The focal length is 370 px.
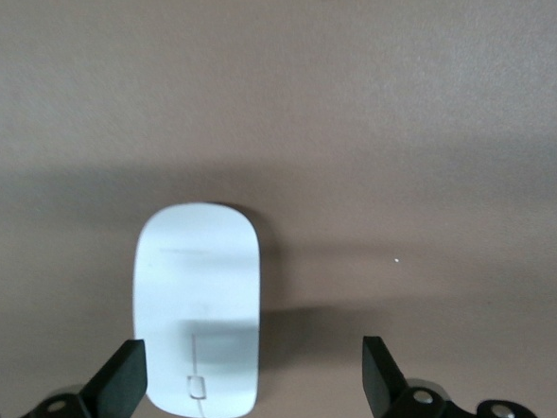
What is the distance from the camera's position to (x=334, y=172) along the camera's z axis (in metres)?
0.17

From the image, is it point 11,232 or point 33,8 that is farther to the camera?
point 11,232

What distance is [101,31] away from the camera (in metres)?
0.17

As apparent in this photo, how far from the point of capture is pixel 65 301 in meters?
0.19

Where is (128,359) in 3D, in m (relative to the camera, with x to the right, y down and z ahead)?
(-0.055, 0.055, 0.134)

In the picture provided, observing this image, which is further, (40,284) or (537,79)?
(40,284)

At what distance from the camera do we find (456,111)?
16.4 cm

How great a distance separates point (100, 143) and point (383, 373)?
15.7 cm

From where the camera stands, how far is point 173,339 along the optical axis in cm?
17.4

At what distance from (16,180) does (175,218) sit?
0.09 m

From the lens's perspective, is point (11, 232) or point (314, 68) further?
point (11, 232)

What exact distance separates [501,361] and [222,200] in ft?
0.53

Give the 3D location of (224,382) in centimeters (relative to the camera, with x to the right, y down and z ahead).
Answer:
(-2.7, 8.6, 18.2)

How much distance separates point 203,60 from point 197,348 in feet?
0.44

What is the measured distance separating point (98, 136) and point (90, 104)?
0.01 meters

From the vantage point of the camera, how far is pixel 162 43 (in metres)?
0.17

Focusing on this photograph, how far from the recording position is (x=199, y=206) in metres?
0.17

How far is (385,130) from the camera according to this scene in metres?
0.17

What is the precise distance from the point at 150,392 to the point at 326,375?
9.0cm

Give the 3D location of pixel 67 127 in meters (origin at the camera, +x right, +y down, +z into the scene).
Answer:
(-0.101, -0.039, 0.174)

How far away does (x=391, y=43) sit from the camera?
160 millimetres
